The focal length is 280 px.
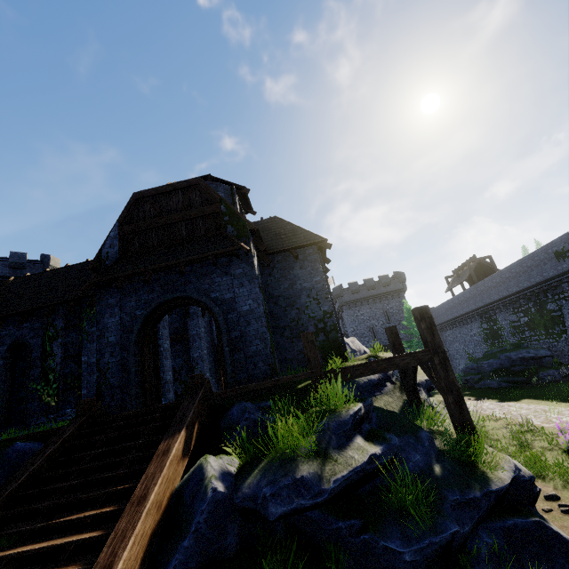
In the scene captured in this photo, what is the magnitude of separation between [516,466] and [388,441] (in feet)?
9.55

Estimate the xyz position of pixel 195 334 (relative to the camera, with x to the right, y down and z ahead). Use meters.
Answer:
(-5.91, 3.32, 18.81)

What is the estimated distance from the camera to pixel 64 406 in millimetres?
12977

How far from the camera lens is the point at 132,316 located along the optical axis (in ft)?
35.5

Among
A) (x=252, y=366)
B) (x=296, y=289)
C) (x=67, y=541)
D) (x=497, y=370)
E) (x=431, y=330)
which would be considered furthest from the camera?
(x=497, y=370)

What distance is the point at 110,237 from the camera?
39.2 feet

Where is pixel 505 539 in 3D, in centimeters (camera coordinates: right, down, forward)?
(363, 418, 467)

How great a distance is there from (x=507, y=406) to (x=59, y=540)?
2114cm

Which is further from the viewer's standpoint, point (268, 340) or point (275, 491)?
point (268, 340)

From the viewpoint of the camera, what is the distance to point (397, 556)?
155 inches

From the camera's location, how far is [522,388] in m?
21.9

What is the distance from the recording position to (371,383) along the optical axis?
32.2 feet

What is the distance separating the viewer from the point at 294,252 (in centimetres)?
1354

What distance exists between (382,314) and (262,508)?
1720 inches

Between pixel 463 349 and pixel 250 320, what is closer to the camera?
pixel 250 320

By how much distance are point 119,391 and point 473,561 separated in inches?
406

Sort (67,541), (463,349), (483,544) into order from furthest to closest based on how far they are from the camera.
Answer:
(463,349) > (483,544) > (67,541)

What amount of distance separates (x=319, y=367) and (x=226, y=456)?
287 cm

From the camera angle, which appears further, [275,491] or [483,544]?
[483,544]

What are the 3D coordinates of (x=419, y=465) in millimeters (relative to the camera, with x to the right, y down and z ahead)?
(2561, 3441, 5410)

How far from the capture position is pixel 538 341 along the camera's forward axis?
2677 cm

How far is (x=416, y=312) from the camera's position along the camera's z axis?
7238 mm

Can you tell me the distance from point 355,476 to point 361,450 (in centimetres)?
52
